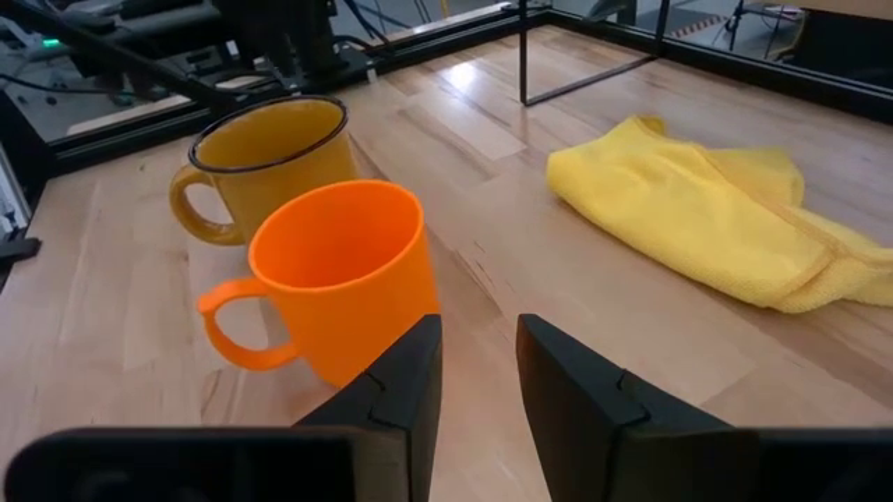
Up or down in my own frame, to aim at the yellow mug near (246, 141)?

up

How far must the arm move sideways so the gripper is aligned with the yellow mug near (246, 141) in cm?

16.1 cm to the left

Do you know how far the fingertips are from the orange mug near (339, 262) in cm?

17.6 cm

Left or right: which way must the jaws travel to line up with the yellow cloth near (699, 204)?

right

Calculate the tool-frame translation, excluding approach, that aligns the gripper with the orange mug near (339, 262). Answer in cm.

7.2 cm to the left; 4.4 cm down

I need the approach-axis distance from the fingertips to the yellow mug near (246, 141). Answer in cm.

25.7 cm

